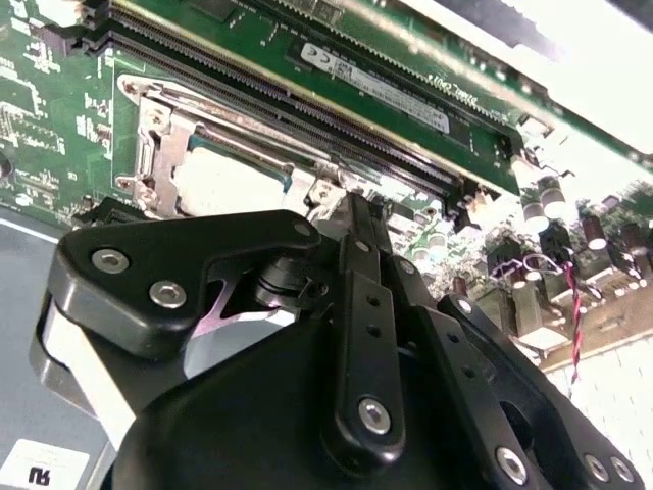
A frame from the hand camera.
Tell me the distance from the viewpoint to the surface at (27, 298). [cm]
Around 20.4 centimetres.

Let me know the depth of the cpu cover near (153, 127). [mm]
Around 153 millimetres.

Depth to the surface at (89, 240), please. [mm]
Around 74 millimetres.

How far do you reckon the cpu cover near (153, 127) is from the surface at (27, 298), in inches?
Around 4.9 inches.

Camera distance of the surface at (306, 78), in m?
Around 0.103 metres.

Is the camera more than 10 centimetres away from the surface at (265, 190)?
Yes.

